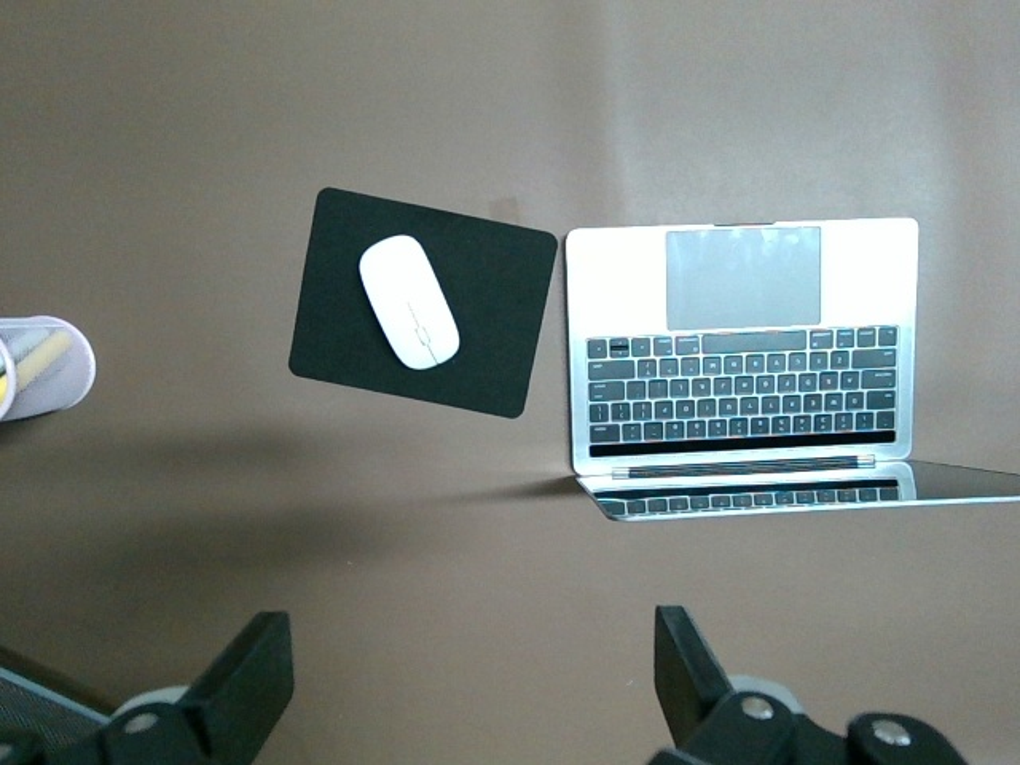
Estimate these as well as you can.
[request] Width across the keyboard at (770,389), please. Measure in inches.
[reply] 4.0
[request] Based on this photo, what's the distance between the keyboard at (770,389) and the silver-grey laptop at (741,354), in inches?
[reply] 1.6
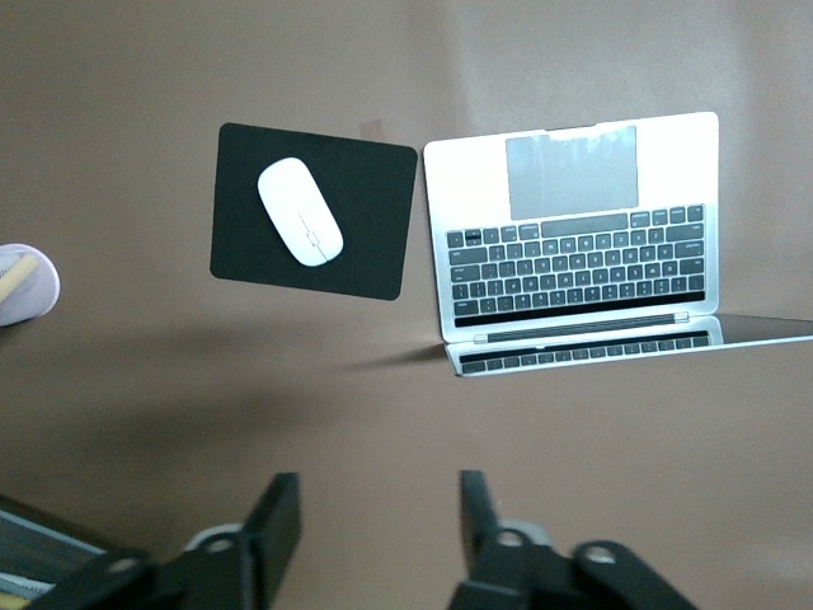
[request] Based on this photo, what's the distance between the keyboard at (588,263) and the silver-grey laptop at (574,235), in inches?
[reply] 1.3
